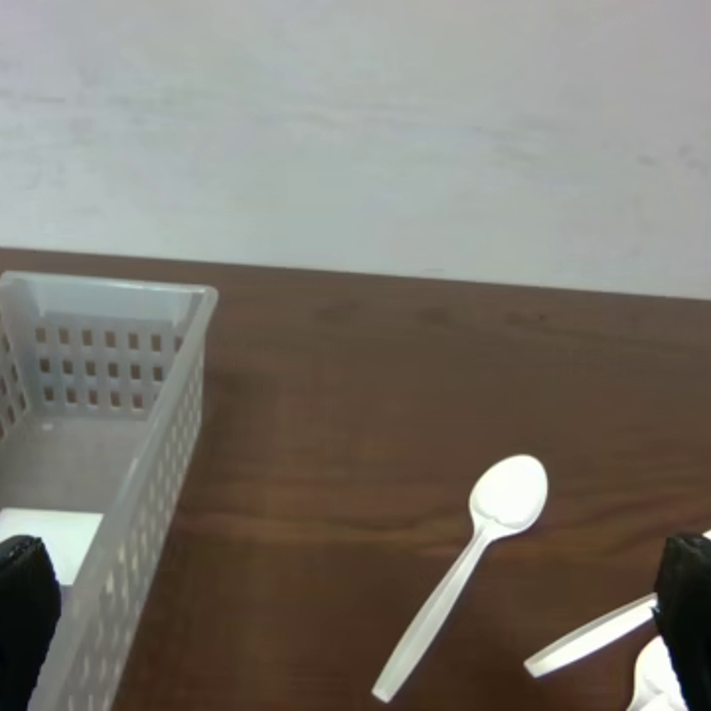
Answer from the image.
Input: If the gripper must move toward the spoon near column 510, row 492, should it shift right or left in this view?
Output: Right
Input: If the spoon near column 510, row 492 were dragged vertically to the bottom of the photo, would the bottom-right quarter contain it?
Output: Yes
